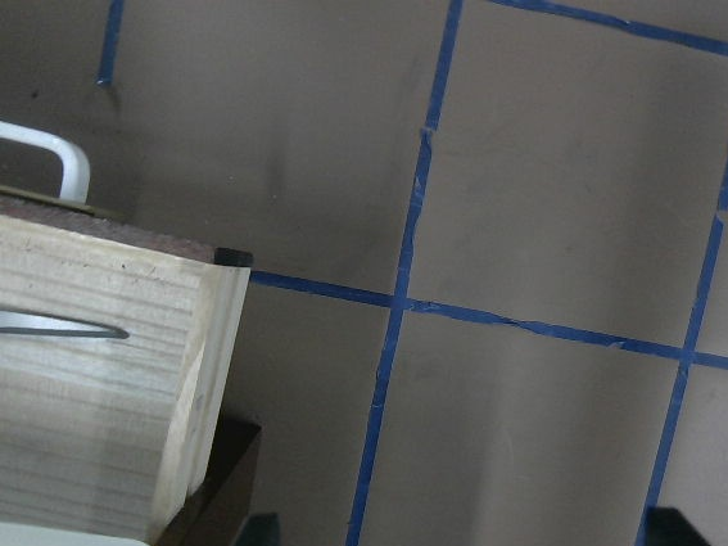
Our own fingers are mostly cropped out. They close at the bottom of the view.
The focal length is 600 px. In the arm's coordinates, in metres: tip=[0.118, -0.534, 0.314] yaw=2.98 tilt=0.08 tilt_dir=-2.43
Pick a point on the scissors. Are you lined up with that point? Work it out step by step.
Scissors: pixel (16, 321)
Spot straight below the gripper: (409, 362)
Offset right in the picture ≈ -0.226 m
Offset up in the picture ≈ 0.046 m
Picture right, in the arm's axes = (cos(yaw), sin(yaw)) = (cos(2.98), sin(2.98)) = (-0.987, 0.161)
Picture up, in the arm's axes = (-sin(yaw), cos(yaw)) = (-0.161, -0.987)
Move = offset right · picture right + offset up · picture up = -0.226 · (-0.987, 0.161) + 0.046 · (-0.161, -0.987) = (0.216, -0.082) m
Goal = tip + move = (0.118, -0.534) + (0.216, -0.082) = (0.334, -0.616) m
Length of the move = √(0.216² + (-0.082)²) = 0.231 m
Lined up (within 0.02 m)? 0.231 ≥ 0.02, so no
